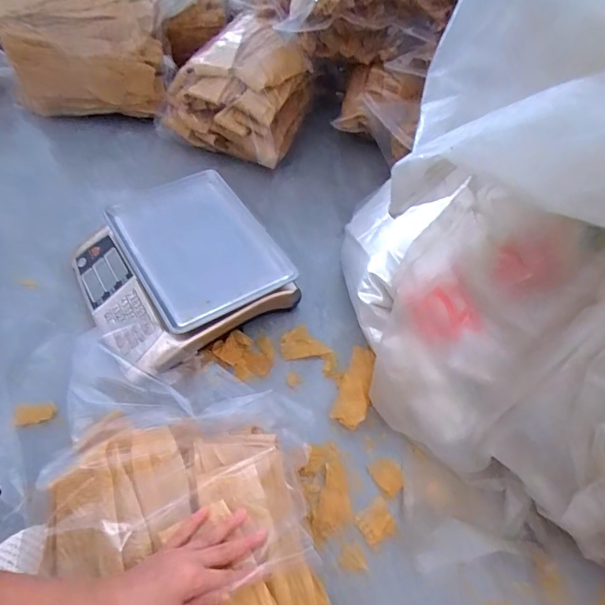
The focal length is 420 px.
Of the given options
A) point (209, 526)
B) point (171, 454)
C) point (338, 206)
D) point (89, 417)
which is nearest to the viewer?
point (209, 526)

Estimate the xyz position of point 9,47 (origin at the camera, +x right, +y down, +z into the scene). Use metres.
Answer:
(-0.686, -0.598, 0.993)

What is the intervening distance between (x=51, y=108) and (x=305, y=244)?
2.428ft

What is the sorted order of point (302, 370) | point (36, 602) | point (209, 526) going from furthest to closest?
point (302, 370), point (209, 526), point (36, 602)

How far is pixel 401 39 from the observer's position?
0.937 metres

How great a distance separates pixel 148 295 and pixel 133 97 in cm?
60.8

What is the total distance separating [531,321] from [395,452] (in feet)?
0.945

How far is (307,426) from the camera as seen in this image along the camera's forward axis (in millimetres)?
622

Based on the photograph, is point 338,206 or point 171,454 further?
point 338,206

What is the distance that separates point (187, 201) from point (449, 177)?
50.6 centimetres

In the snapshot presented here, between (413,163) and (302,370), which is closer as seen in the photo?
(413,163)

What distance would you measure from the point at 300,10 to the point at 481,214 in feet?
2.099

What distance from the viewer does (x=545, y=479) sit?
1.759 ft

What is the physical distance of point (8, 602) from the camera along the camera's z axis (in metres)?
0.317

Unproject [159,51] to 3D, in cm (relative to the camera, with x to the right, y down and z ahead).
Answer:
(-35.0, -61.5, 104.0)

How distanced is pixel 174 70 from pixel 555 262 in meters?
0.977

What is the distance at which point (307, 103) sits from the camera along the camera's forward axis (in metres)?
1.076

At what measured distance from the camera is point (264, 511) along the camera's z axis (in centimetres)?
48.3

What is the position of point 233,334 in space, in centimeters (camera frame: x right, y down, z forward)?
(-12.4, 5.8, 76.4)

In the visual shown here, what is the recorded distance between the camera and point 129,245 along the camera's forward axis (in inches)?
31.29

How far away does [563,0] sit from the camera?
53.7 cm

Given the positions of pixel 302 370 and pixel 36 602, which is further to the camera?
pixel 302 370

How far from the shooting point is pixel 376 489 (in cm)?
64.6
